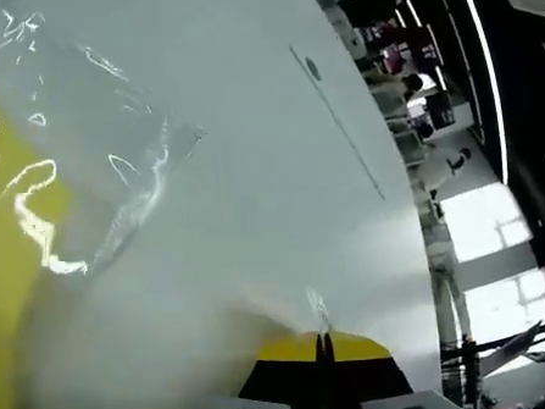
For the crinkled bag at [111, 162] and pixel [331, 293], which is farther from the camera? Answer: pixel [331, 293]
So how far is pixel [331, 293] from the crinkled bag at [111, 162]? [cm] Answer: ~15.6 centimeters
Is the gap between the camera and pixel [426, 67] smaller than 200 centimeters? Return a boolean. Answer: false
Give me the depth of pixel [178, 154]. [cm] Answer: ~10.7 centimeters
